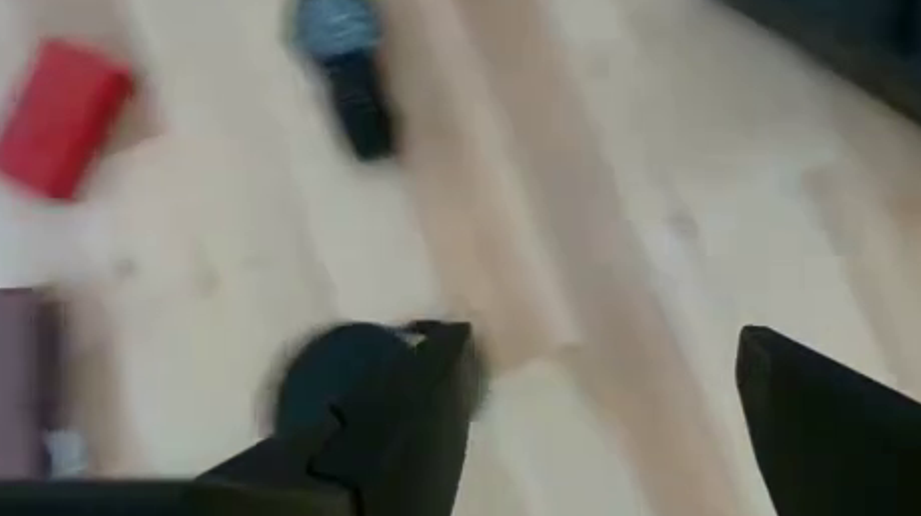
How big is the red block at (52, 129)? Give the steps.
Physical size ~ 6.1 cm
Endpoints: (23, 184), (96, 51)
Apparent size = sqrt((96 - 23)**2 + (184 - 51)**2) = 152 px
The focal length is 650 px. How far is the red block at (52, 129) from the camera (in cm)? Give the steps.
Distance from the camera = focal length * physical size / apparent size = 650 * 6.1 / 152 = 26.1 cm
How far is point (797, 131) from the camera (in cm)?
27.0
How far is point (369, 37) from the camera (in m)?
0.261
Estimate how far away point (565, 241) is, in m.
0.267
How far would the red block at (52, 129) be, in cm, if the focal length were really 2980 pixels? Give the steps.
Distance from the camera = focal length * physical size / apparent size = 2980 * 6.1 / 152 = 119.6 cm
